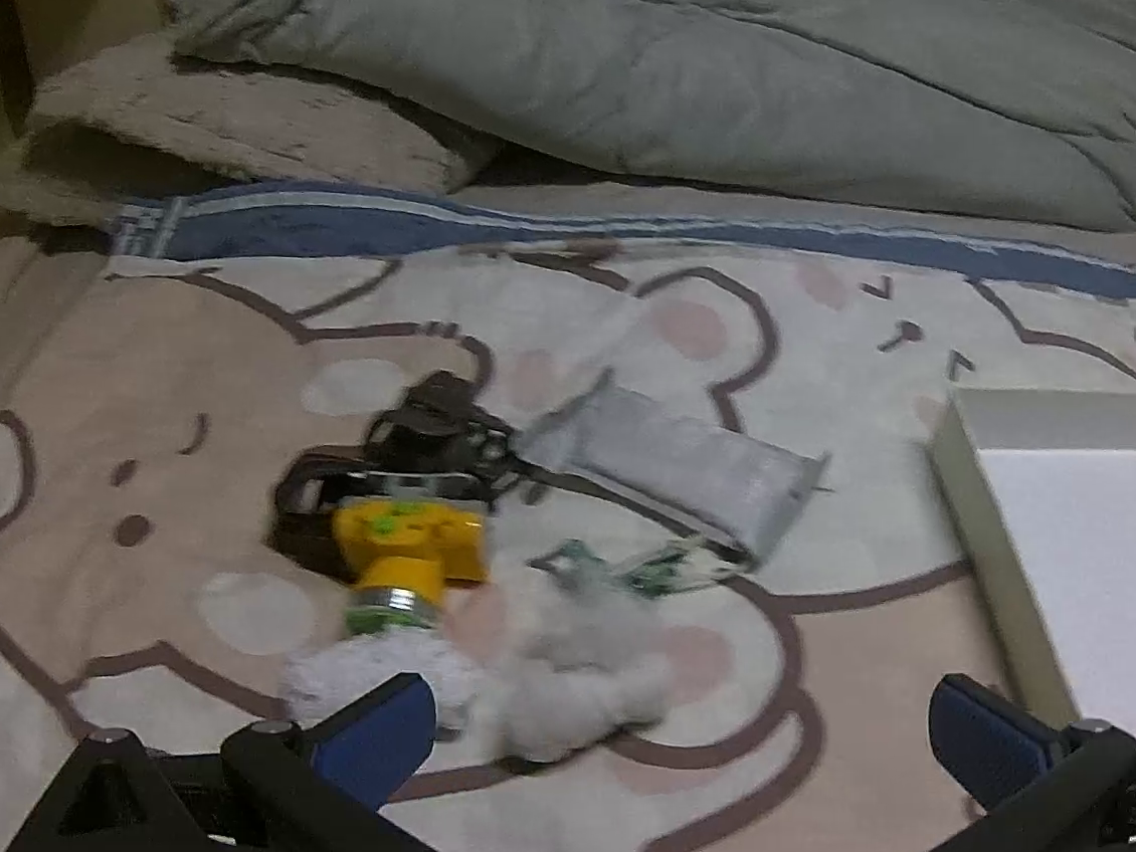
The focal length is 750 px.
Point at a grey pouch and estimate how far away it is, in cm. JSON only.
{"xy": [731, 486], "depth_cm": 38.4}
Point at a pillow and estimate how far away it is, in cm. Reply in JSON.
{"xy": [250, 124], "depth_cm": 47.7}
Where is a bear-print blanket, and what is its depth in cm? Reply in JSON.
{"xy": [100, 578], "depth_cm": 30.6}
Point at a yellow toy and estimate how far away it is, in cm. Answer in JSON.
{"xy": [401, 551], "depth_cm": 32.1}
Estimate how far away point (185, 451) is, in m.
0.378
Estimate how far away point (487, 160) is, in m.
0.648
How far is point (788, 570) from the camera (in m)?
0.372
